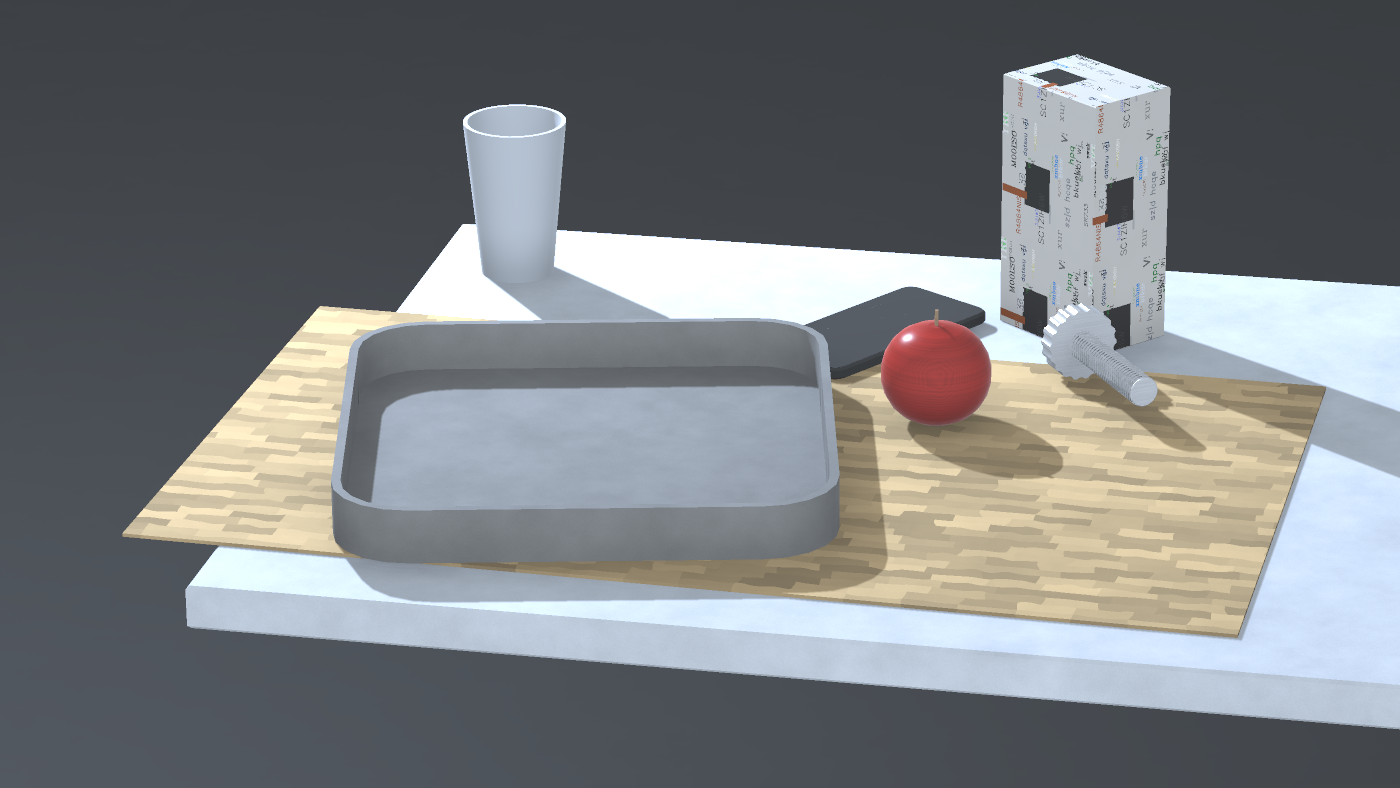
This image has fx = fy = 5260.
how far away is the tray at column 586, row 441 from the cup at column 515, row 188
=> About 0.31 meters.
I'm wondering how far the bolt at column 1092, row 352 is from the box at column 1084, row 196.
=> approx 0.11 meters
Say the depth of the cup at column 515, row 188.
=> About 3.57 meters.
Depth reading at the bolt at column 1092, row 352?
=> Somewhere near 3.39 meters.
Distance of the surface at column 560, row 521 from camera < 7 meters?
=> Yes.
How far is the surface at column 259, row 346 from me, looking through this camera?
=> 5.44 meters, roughly.
